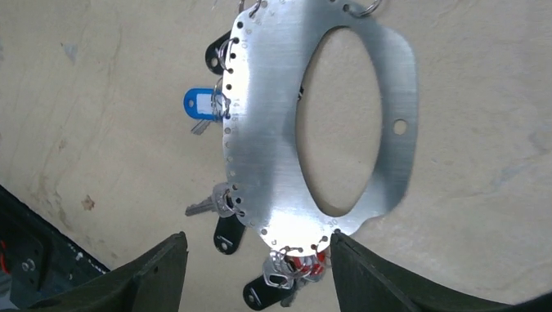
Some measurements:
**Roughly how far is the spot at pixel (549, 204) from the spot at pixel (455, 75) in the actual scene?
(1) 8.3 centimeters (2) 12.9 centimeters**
(1) 8.3 centimeters

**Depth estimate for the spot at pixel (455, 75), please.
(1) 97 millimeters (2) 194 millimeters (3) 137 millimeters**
(2) 194 millimeters

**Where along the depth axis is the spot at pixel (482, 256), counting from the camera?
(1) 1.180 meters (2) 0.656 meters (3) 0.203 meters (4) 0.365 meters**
(3) 0.203 meters

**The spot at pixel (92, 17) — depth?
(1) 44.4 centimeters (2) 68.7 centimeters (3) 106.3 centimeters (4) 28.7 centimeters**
(4) 28.7 centimeters

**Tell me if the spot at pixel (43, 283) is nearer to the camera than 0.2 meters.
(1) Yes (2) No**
(2) No

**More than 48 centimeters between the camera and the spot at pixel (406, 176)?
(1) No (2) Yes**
(1) No

